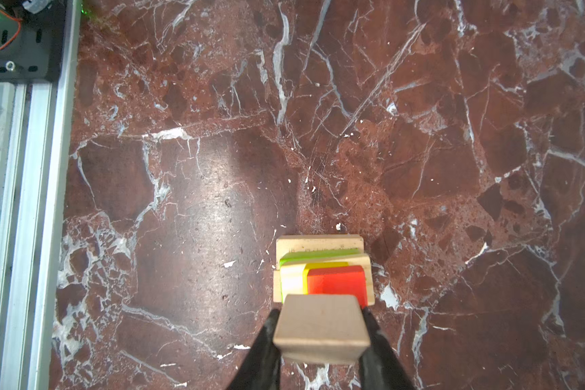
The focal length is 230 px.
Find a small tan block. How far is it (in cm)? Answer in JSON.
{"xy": [320, 334], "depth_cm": 7.4}
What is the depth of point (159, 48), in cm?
25.3
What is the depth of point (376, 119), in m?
0.234
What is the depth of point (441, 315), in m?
0.214
